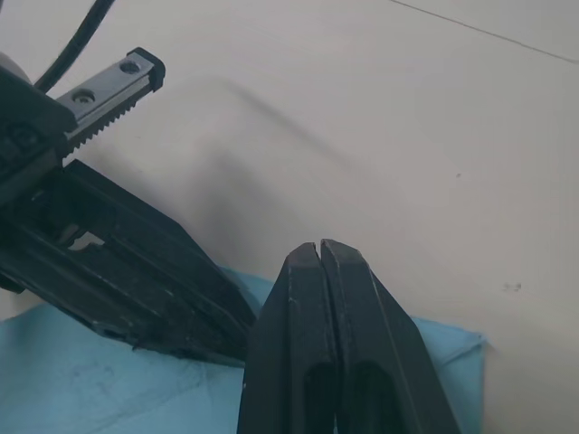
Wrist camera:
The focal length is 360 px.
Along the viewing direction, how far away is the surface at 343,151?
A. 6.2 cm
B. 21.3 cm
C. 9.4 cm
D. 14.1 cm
D.

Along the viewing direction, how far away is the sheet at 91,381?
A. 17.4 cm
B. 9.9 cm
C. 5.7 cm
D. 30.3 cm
B.

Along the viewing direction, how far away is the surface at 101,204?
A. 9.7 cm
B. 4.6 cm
A.

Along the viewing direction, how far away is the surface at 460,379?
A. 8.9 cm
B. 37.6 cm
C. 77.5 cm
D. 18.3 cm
A.

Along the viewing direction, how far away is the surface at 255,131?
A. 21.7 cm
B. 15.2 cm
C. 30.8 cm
B.

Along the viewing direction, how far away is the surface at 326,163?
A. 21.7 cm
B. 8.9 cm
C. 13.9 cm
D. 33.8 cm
C.

